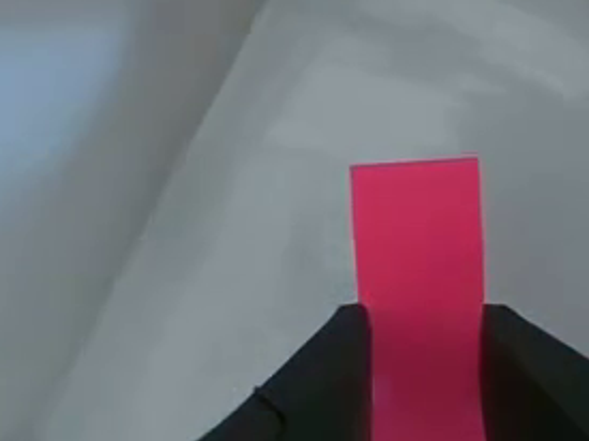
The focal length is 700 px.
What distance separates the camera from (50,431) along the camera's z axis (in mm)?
185

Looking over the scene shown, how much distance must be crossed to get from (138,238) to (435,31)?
8.4 cm

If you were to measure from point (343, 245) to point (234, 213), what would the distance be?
0.027m

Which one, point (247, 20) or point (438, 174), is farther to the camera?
point (247, 20)

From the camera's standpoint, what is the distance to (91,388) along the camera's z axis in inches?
7.10

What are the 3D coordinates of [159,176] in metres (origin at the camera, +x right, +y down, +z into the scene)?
(-0.031, -0.010, 0.164)

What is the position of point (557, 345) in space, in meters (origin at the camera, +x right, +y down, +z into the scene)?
(0.034, 0.016, 0.086)

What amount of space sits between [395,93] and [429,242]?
57mm

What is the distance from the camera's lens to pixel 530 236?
14.6 cm

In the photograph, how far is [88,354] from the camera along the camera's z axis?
0.179 meters

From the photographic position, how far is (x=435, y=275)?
102 millimetres

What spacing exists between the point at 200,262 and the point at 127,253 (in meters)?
0.018

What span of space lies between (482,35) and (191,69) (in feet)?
0.205

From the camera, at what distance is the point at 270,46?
156 millimetres

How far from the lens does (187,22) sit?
0.465ft

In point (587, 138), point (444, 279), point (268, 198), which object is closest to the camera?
point (444, 279)

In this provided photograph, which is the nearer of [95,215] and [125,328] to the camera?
[95,215]

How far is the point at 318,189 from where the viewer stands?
6.20 inches

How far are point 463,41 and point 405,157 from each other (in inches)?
1.08

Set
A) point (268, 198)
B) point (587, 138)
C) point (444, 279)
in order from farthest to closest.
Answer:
point (268, 198) > point (587, 138) > point (444, 279)

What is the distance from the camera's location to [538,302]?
0.480 feet

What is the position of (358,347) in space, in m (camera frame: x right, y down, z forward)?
(0.008, 0.016, 0.088)

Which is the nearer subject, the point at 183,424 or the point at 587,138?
the point at 587,138
